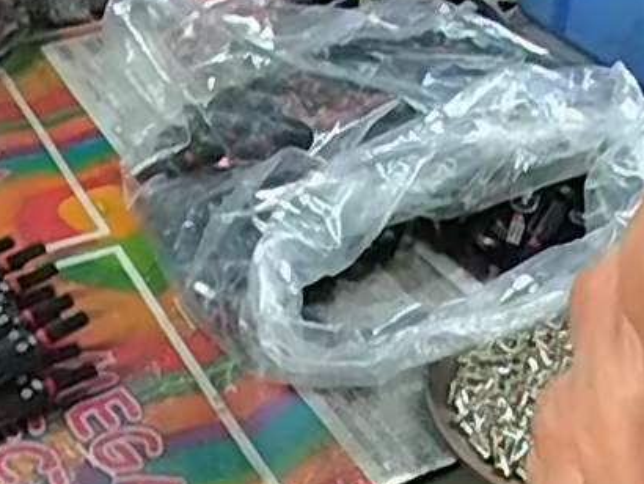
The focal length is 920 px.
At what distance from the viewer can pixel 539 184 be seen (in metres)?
0.432

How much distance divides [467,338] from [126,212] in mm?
190

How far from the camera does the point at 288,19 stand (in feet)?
1.656

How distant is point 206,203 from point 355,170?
72 millimetres

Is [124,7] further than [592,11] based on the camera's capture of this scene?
No

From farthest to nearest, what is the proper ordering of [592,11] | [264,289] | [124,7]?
[592,11] > [124,7] > [264,289]

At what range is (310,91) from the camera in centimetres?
45.3

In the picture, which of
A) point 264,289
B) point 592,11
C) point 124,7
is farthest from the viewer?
point 592,11

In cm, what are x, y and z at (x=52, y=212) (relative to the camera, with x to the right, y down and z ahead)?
(-12.9, -1.4, 44.5)

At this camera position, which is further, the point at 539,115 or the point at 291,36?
the point at 291,36

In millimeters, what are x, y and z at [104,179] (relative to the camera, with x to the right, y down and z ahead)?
(-110, -31, 472)

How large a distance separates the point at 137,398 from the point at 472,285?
0.152 metres

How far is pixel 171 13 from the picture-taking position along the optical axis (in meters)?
0.480

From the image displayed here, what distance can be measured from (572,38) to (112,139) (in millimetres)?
304

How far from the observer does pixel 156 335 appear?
381 millimetres

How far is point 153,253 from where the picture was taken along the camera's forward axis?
1.377 feet

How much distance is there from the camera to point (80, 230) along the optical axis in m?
0.439

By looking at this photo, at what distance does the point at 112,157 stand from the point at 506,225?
20.7 cm

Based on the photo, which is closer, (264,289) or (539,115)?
(264,289)

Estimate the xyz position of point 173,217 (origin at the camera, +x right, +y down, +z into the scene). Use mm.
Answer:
(-68, -11, 423)

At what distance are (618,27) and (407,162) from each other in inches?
9.33

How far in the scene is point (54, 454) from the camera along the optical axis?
0.330m

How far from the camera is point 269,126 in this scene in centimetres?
45.8
